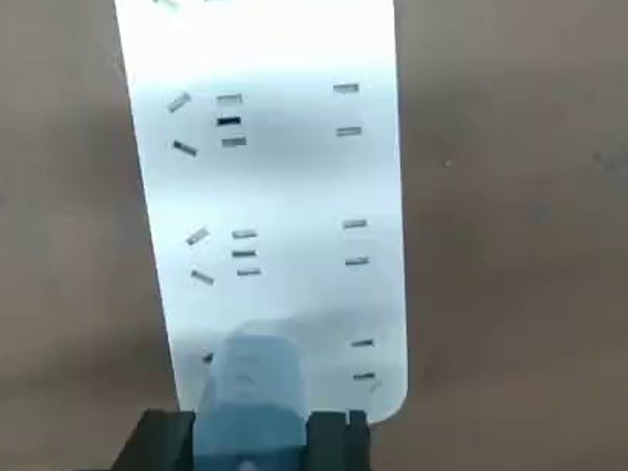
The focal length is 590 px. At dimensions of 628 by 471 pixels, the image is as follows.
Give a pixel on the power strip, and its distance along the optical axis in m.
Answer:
[255, 110], 0.180 m

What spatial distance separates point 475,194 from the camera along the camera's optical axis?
0.214 metres

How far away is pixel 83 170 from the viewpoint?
0.201m

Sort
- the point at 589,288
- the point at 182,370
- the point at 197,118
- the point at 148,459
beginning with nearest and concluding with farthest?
the point at 148,459 < the point at 197,118 < the point at 182,370 < the point at 589,288

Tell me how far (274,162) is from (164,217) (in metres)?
0.039

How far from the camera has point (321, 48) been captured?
17.7cm

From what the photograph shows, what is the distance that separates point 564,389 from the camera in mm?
237

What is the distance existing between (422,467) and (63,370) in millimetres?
149

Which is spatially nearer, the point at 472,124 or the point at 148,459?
the point at 148,459

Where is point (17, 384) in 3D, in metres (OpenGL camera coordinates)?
(-0.114, -0.057, -0.219)

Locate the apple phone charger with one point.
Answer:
[248, 409]

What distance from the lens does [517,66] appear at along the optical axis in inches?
8.00

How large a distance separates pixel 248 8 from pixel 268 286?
85 mm

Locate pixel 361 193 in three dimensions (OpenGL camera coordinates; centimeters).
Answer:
(1.5, 1.3, -18.7)

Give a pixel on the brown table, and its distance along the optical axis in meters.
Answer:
(592,188), 0.217 meters

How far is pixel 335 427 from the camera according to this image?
135 millimetres

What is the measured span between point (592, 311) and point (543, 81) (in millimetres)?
89

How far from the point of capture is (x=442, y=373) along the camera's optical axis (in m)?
0.231

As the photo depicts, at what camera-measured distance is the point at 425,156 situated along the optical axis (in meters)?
0.209
